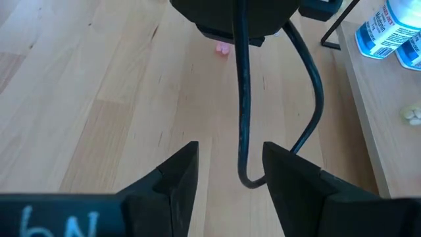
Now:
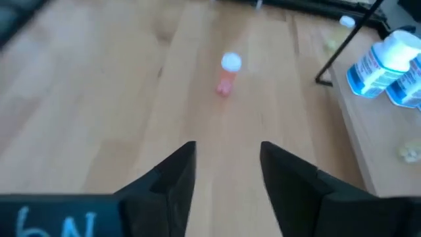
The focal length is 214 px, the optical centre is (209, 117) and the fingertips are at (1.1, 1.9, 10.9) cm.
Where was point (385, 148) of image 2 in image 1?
[391, 113]
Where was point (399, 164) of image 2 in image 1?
[403, 128]
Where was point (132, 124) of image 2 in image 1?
[125, 87]
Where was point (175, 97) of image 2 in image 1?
[172, 58]
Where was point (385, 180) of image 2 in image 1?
[389, 148]
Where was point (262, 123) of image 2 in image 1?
[264, 90]
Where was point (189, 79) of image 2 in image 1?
[186, 39]
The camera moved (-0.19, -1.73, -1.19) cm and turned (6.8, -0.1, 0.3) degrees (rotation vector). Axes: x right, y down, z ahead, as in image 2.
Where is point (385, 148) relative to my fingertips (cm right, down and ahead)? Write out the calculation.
In image 1: (391, 113)
Lens distortion: small, but the parallax is too slight for a reliable depth
Depth by eye ~ 26.4 cm
Right of the camera ~ 22.1 cm
Down from the camera ~ 3.9 cm
Offset = (right, down, depth) - fingertips = (22.1, 3.9, 26.4) - (1.1, 1.9, 10.9) = (21.0, 2.0, 15.5) cm
If I closed now, would that point be between the fingertips? no
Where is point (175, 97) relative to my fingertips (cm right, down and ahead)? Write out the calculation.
In image 1: (172, 58)
Lens distortion: small, but the parallax is too slight for a reliable depth
Depth by eye ~ 31.4 cm
Right of the camera = (x - centre x) * depth / focal length = (175 - 209) * 31.4 / 214 = -5.0 cm
Down from the camera = (y - centre y) * depth / focal length = (97 - 117) * 31.4 / 214 = -2.9 cm
Offset = (right, down, depth) - fingertips = (-5.0, -2.9, 31.4) - (1.1, 1.9, 10.9) = (-6.1, -4.8, 20.5) cm
If I closed now, would that point be between the fingertips? no
